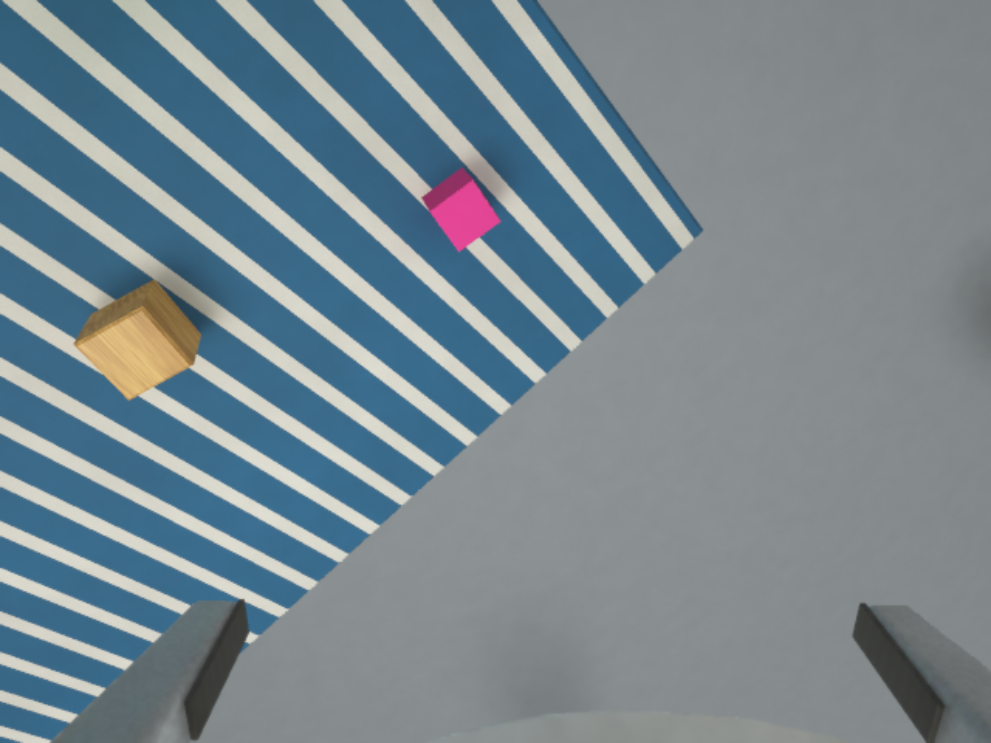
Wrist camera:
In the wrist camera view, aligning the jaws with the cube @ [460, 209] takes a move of 2.4 cm to the left and 3.8 cm up.
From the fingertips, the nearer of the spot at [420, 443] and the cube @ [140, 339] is the cube @ [140, 339].
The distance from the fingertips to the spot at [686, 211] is 29.5 cm.
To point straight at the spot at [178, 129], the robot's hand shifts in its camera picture up.
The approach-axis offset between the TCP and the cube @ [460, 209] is 22.2 cm.
